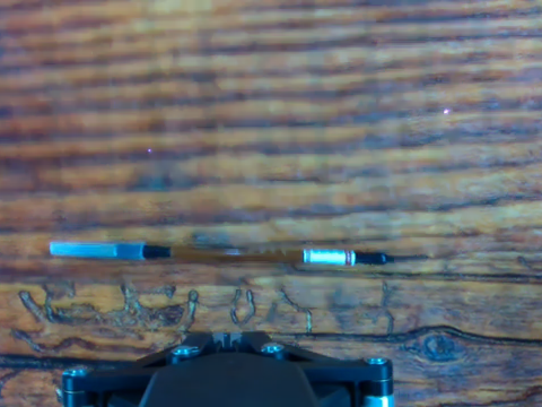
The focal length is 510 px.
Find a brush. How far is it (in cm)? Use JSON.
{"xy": [72, 249], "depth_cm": 38.6}
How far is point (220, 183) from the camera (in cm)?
37.9
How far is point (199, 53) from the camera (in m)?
0.383
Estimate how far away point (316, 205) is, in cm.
37.3
